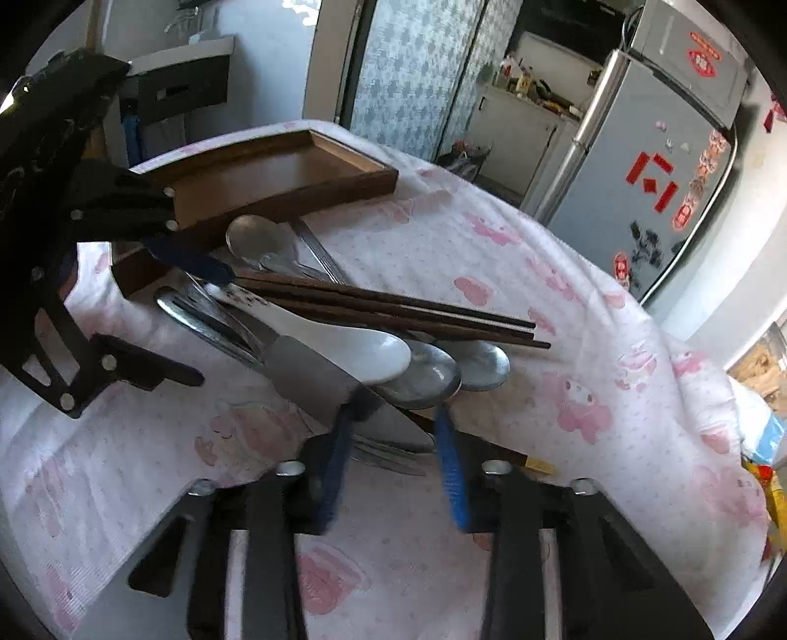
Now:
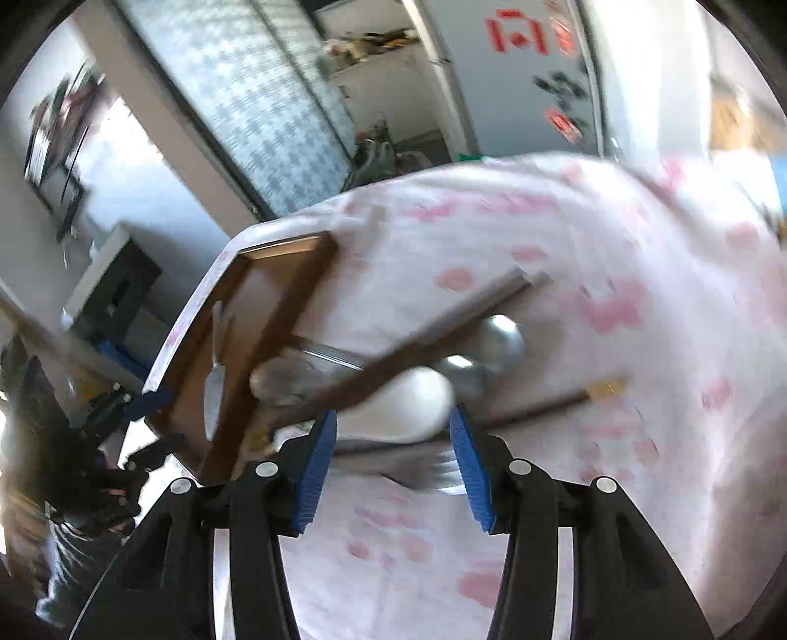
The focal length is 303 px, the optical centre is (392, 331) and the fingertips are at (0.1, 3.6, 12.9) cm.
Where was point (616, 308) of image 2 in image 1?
[583, 416]
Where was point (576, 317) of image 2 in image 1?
[548, 398]
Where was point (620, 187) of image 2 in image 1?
[645, 339]
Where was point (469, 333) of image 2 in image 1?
[459, 339]
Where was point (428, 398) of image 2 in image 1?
[385, 360]
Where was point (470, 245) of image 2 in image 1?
[502, 277]
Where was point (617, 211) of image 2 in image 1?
[628, 352]
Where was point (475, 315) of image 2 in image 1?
[476, 331]
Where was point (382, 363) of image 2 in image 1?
[363, 299]
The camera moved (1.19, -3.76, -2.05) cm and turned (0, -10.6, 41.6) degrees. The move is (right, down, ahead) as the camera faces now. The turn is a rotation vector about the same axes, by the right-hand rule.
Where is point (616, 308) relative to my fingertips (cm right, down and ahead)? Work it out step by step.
Same point in image 1: (583, 416)
Lens distortion: too large to triangulate
Depth ≈ 16.3 cm
Right of the camera ≈ 15.1 cm
Down from the camera ≈ -1.5 cm
Offset = (right, down, depth) − fingertips = (15.1, -1.5, 16.3) − (0.1, 3.6, 12.9) = (15.0, -5.1, 3.4) cm
Between the fingers? no
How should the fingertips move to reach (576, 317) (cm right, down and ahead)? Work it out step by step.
Same point in image 1: (548, 398)
Lens distortion: too large to triangulate
Depth ≈ 17.4 cm
Right of the camera ≈ 12.2 cm
Down from the camera ≈ -0.9 cm
Offset = (right, down, depth) − fingertips = (12.2, -0.9, 17.4) − (0.1, 3.6, 12.9) = (12.1, -4.5, 4.5) cm
Between the fingers? no
